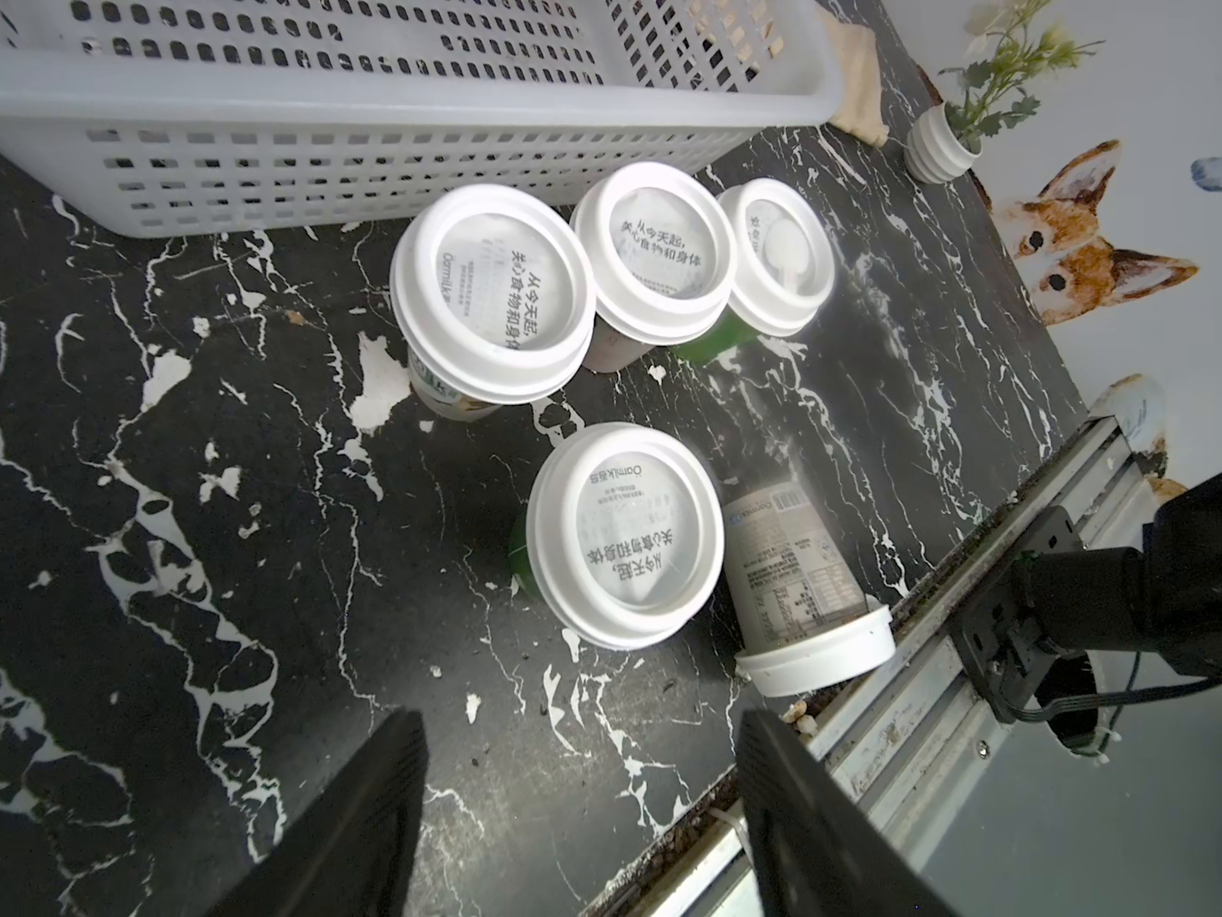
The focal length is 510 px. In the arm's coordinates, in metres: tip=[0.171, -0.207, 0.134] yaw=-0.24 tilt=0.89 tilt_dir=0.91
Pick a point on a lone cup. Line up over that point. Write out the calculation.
Lone cup: at (626, 533)
Where the gripper would land: (445, 679)
Gap right in the picture ≈ 0.044 m
Gap up in the picture ≈ 0.047 m
Picture right, in the arm's axes = (cos(yaw), sin(yaw)) = (cos(-0.24), sin(-0.24)) = (0.971, -0.238)
Picture up, in the arm's axes = (-sin(yaw), cos(yaw)) = (0.238, 0.971)
Move = gap right * picture right + gap up * picture up = 0.044 * (0.971, -0.238) + 0.047 * (0.238, 0.971) = (0.054, 0.035) m
Goal = tip + move = (0.171, -0.207) + (0.054, 0.035) = (0.225, -0.172) m
Distance to move = sqrt(0.054^2 + 0.035^2) = 0.064 m
Lined up before the move (within 0.02 m)? 0.064 >= 0.02, so no
